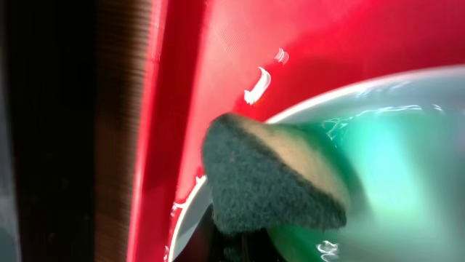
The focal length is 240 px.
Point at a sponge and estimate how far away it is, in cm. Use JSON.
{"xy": [275, 183], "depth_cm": 6.5}
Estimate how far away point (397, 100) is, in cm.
7.5
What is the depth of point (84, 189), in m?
0.13
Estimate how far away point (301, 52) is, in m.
0.09
